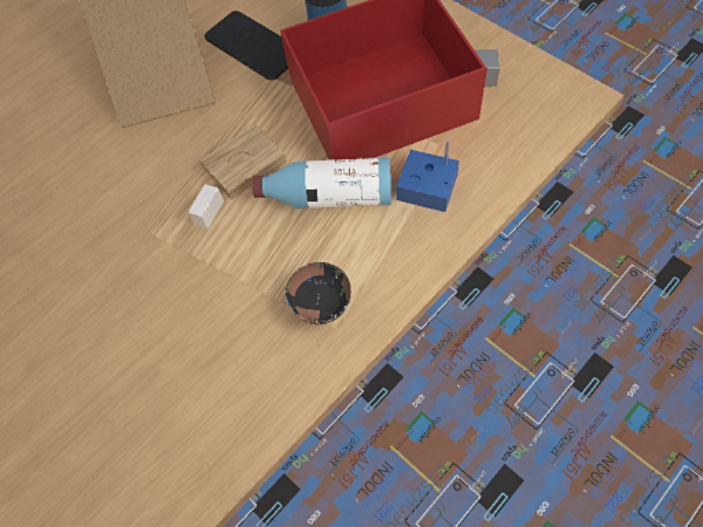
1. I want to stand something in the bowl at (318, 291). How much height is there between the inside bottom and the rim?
Around 3.1 centimeters.
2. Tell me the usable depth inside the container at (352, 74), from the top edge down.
Around 9.6 centimeters.
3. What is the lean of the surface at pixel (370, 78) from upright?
Around 90°.
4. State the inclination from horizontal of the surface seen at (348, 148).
Around 90°.
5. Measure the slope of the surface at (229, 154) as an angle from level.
Around 7°.
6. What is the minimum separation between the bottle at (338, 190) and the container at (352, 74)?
Around 0.9 centimeters.
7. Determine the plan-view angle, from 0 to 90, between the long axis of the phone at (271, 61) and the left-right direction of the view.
Around 41°.
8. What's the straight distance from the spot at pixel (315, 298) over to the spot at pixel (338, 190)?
Around 14.3 centimeters.
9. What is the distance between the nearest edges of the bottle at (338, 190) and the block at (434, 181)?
Around 0.8 centimeters.
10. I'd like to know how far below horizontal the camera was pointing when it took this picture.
Around 62°.
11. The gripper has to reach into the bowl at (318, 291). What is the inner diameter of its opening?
Around 7.8 centimeters.
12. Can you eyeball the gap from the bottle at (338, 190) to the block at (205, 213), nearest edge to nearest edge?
Around 4.9 centimeters.
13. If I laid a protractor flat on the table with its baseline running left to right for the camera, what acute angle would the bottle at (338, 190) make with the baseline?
Around 0°.
